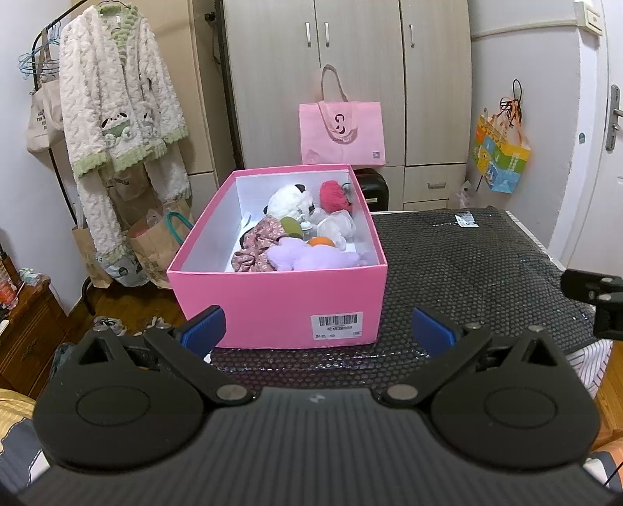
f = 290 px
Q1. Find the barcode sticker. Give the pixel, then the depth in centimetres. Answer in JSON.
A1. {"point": [337, 325], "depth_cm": 27.8}

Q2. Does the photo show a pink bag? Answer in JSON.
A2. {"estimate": true}

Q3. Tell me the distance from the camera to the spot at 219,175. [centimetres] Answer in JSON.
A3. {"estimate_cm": 131.3}

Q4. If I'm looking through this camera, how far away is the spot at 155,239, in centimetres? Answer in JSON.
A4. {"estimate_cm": 103.0}

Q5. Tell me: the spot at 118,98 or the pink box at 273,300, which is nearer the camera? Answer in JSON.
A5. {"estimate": "pink box at 273,300"}

